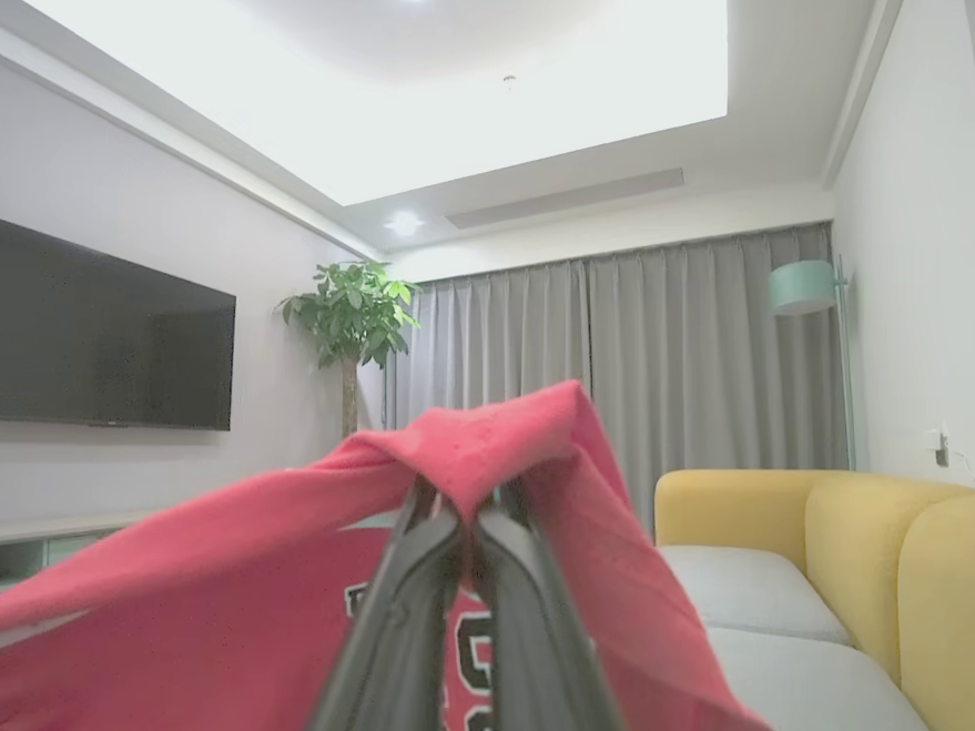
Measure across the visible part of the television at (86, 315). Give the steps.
True size: about 70.8 cm
Endpoints: (78, 422), (92, 250)
Size in pixels = sqrt((92 - 78)^2 + (422 - 250)^2) = 173 px
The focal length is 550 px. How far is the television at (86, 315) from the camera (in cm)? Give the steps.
Distance = focal length * true size / size in pixels = 550 * 70.8 / 173 = 225.1 cm
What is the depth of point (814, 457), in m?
3.035
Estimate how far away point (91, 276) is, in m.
2.197
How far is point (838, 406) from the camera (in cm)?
302.5
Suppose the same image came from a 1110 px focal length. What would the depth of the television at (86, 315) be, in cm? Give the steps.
Distance = focal length * true size / size in pixels = 1110 * 70.8 / 173 = 454.3 cm
